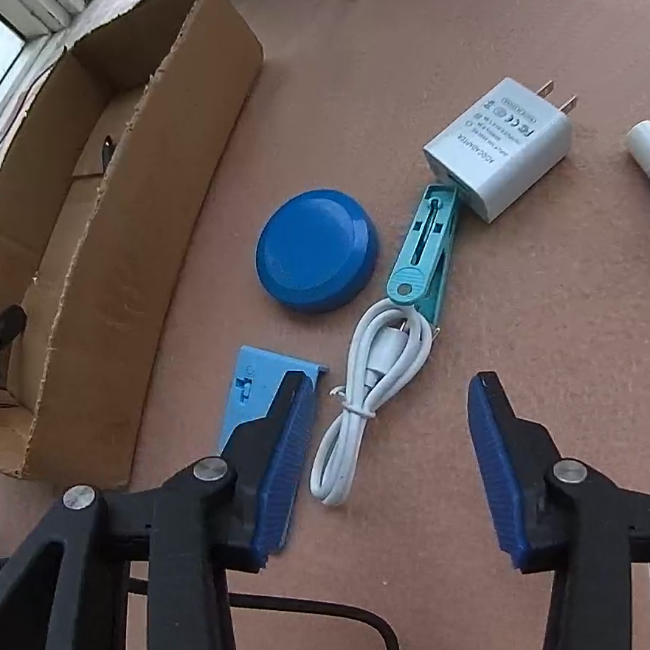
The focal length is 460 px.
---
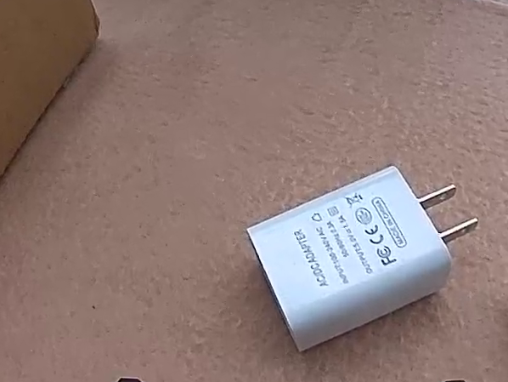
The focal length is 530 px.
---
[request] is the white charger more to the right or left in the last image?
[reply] Right
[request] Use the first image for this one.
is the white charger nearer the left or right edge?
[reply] Right
